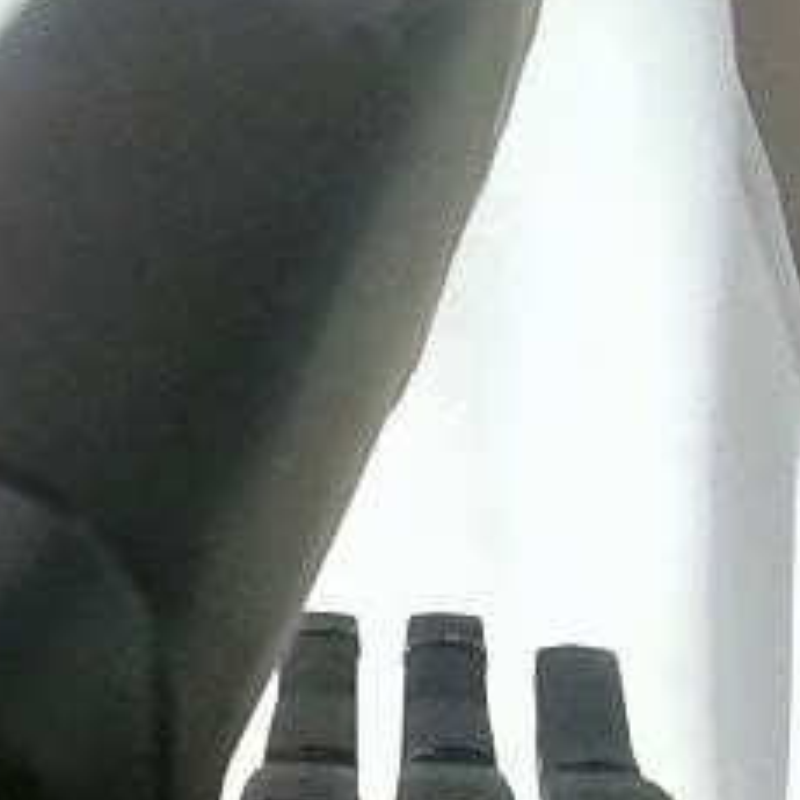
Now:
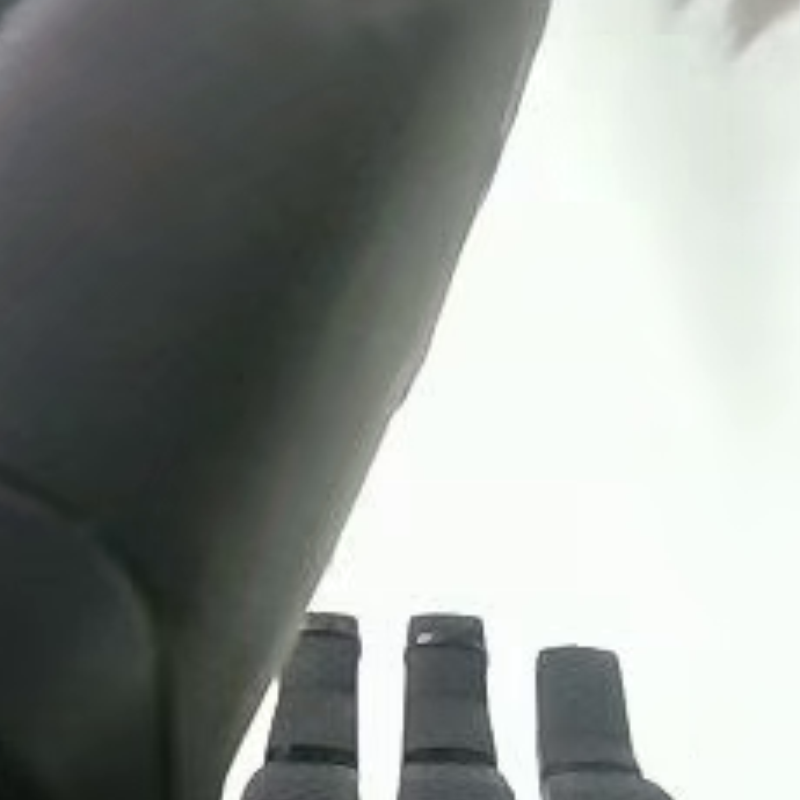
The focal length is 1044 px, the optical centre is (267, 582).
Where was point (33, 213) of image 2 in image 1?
on the gripper
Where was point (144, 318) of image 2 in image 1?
on the gripper
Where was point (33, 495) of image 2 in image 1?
on the gripper
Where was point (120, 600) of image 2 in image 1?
on the gripper
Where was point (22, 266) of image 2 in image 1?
on the gripper
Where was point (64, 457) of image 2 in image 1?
on the gripper
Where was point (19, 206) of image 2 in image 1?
on the gripper
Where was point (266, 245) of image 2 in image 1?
on the gripper
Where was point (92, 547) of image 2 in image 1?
on the gripper
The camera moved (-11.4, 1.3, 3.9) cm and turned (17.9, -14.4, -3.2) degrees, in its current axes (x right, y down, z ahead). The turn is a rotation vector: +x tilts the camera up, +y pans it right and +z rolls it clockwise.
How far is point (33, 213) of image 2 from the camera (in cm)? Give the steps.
In image 1: it moves with the camera, so can't triangulate
Depth ≈ 5.4 cm
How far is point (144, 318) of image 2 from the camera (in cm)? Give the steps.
In image 1: it moves with the camera, so can't triangulate
Depth ≈ 5.3 cm
